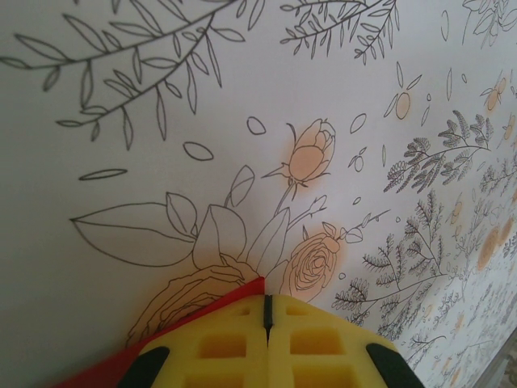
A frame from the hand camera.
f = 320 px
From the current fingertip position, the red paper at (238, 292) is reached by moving 0.3 in to the left, 0.4 in up and 0.1 in back.
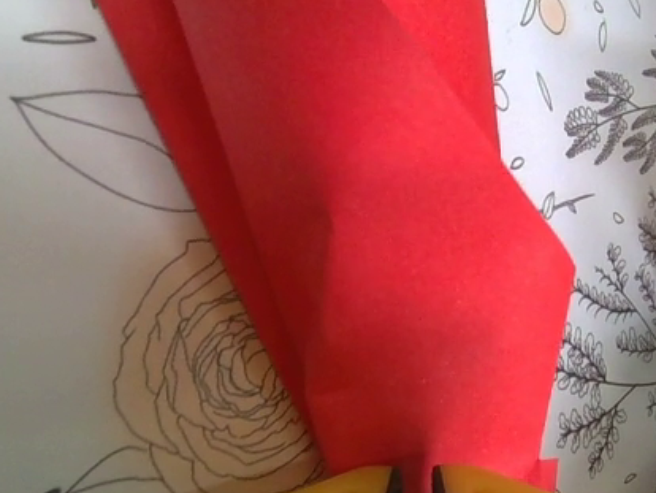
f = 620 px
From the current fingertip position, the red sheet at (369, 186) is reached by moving 0.3 in to the left, 1.7 in up and 0.5 in forward.
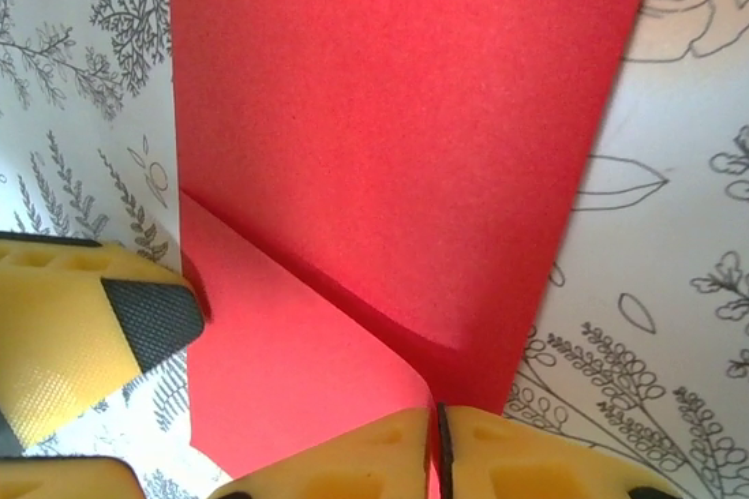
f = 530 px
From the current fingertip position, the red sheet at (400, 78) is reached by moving 0.2 in to the left, 2.2 in up and 0.8 in forward.
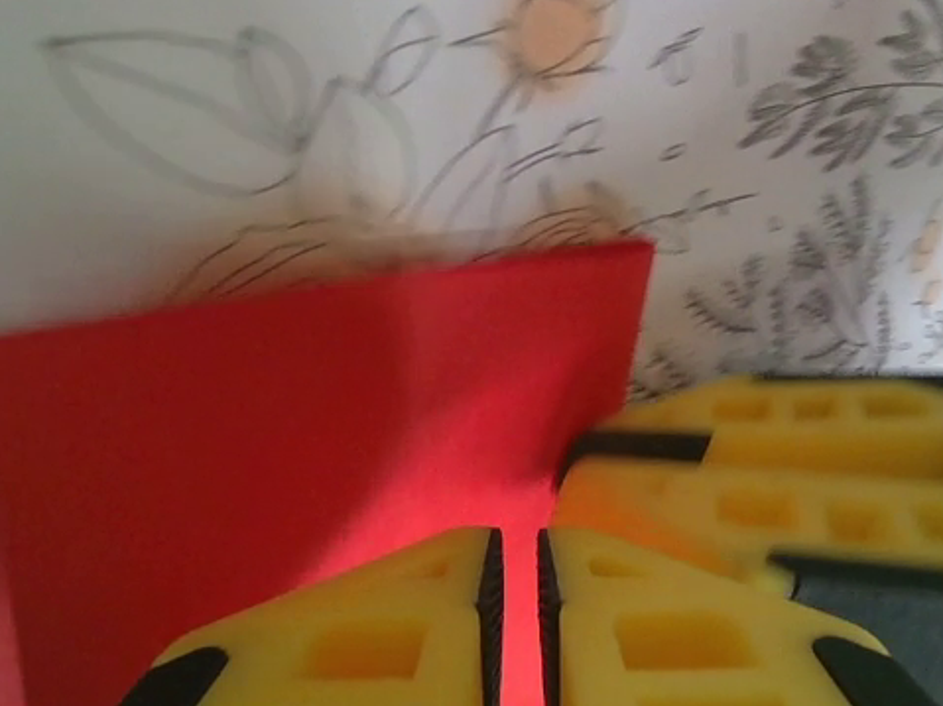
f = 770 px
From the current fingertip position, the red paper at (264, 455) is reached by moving 1.2 in to the left, 0.5 in up and 0.1 in forward.
